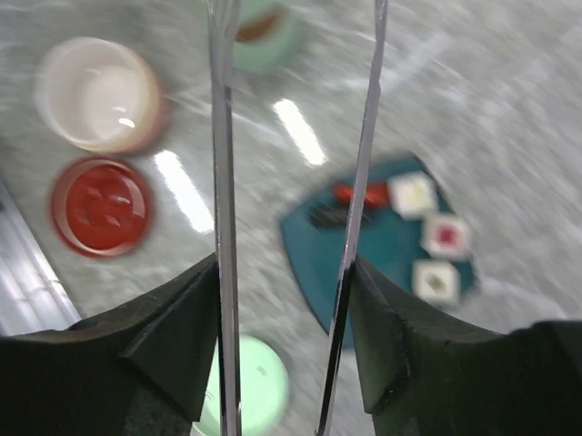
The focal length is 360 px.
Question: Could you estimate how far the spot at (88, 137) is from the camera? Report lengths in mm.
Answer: About 386 mm

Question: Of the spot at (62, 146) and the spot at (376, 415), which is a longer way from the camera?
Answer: The spot at (62, 146)

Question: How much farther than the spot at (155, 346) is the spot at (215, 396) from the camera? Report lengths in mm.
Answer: About 320 mm

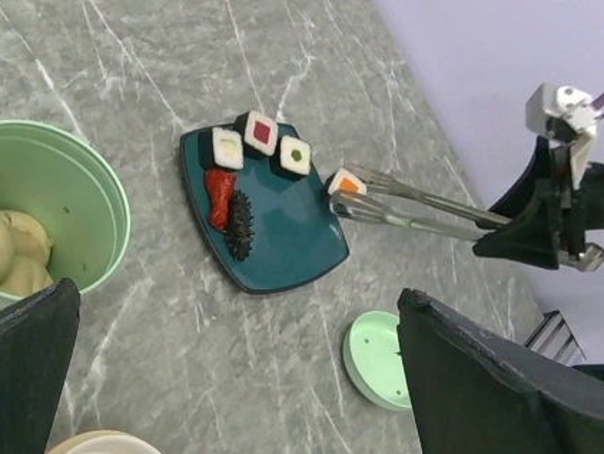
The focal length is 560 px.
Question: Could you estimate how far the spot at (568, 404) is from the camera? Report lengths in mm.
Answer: About 76 mm

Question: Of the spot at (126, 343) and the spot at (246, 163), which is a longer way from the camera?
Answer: The spot at (246, 163)

